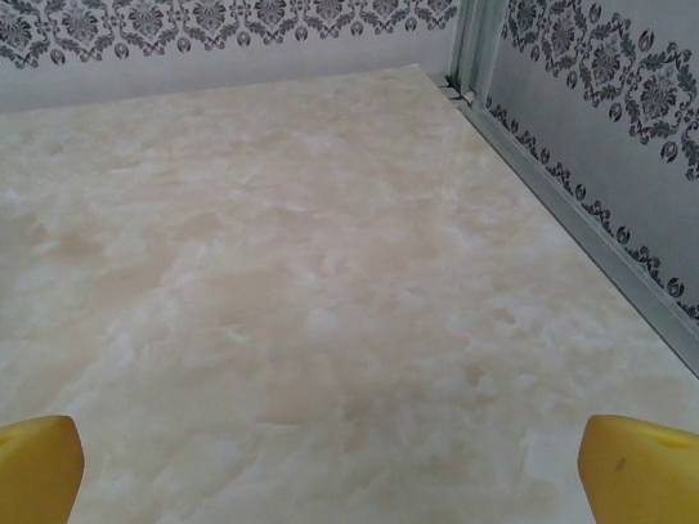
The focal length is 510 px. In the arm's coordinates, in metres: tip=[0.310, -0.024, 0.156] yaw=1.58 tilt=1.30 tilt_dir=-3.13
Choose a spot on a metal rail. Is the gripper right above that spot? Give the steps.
Metal rail: at (599, 246)
Going straight down, the gripper lands: below the picture
Offset right in the picture: about 0.210 m
Offset up in the picture: about 0.251 m
Picture right, in the arm's axes = (cos(yaw), sin(yaw)) = (cos(1.58), sin(1.58)) = (-0.009, 1.000)
Picture up, in the arm's axes = (-sin(yaw), cos(yaw)) = (-1.000, -0.009)
Move = offset right * picture right + offset up * picture up = 0.210 * (-0.009, 1.000) + 0.251 * (-1.000, -0.009) = (-0.253, 0.208) m
New position = tip + move = (0.310, -0.024) + (-0.253, 0.208) = (0.057, 0.184) m
Length of the move = sqrt((-0.253)^2 + 0.208^2) = 0.328 m
Lined up (within 0.02 m)? 0.328 >= 0.02, so no
